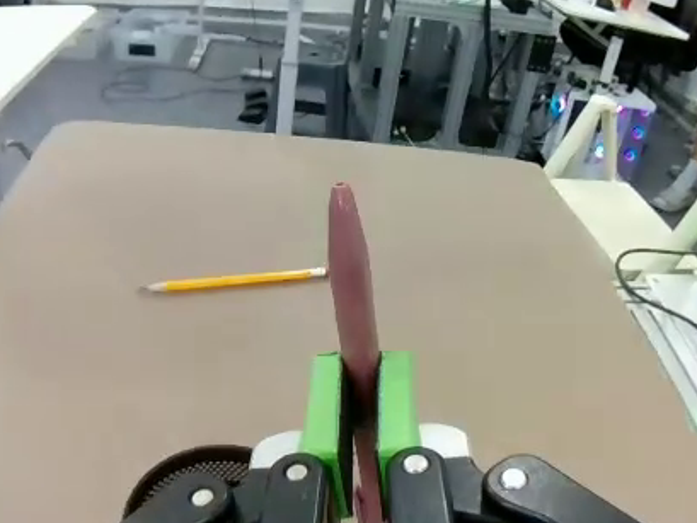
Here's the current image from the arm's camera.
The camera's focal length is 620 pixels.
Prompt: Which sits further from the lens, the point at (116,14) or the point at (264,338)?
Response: The point at (116,14).

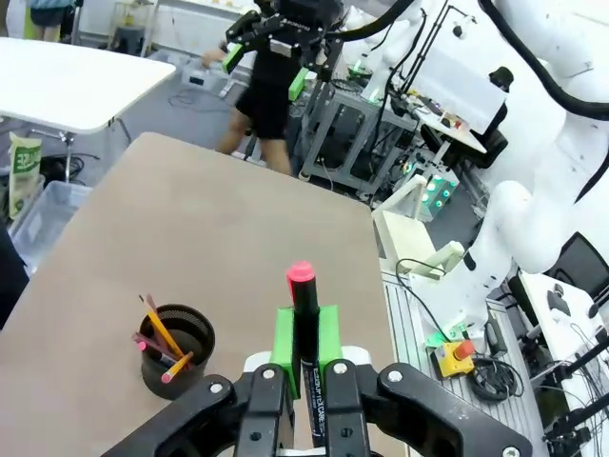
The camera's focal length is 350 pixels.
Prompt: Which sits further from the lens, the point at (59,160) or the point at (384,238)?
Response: The point at (59,160).

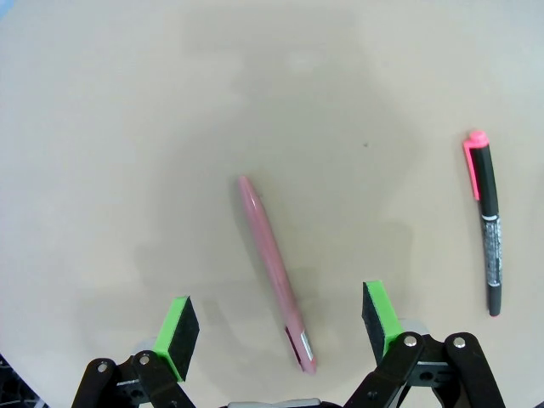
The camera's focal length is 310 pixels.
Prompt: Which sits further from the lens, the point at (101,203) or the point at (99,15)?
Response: The point at (101,203).

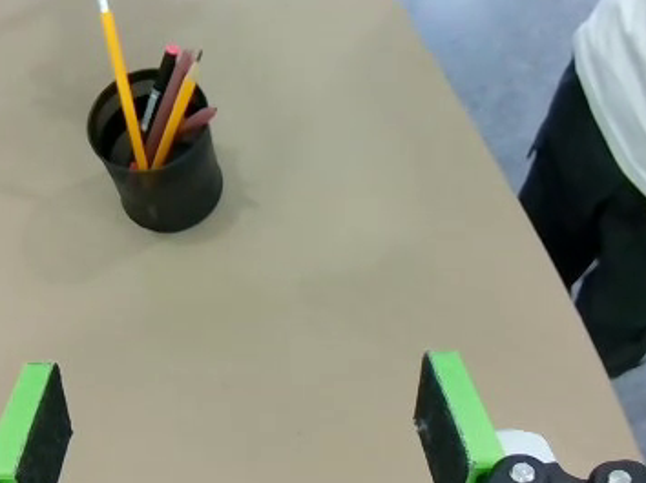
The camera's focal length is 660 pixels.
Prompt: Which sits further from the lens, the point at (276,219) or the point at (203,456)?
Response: The point at (276,219).

